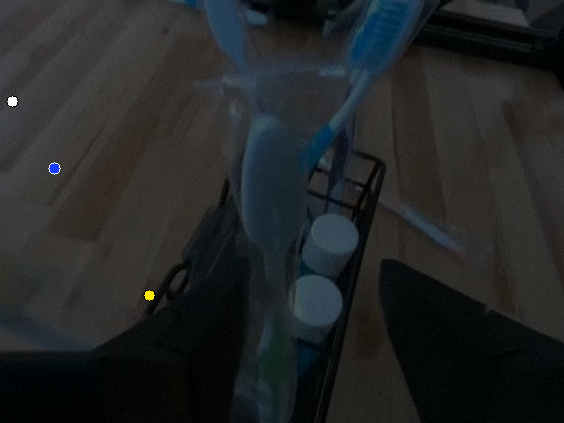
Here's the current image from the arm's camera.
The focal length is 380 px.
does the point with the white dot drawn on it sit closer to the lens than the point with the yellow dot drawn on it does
no

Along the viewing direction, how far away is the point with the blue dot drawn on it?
0.304 meters

